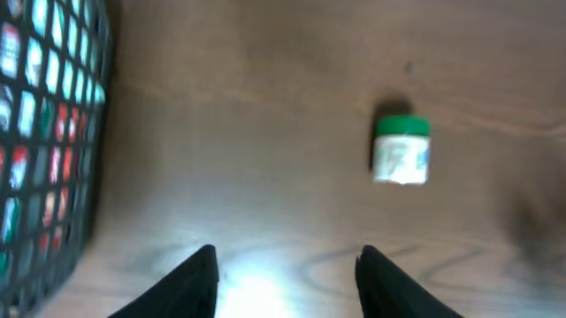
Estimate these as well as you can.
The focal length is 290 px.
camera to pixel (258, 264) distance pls 38.5 cm
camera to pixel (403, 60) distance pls 41.5 cm
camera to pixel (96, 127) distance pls 32.0 cm
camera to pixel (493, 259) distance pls 44.0 cm
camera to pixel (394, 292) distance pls 6.4 cm
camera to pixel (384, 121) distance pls 36.7 cm
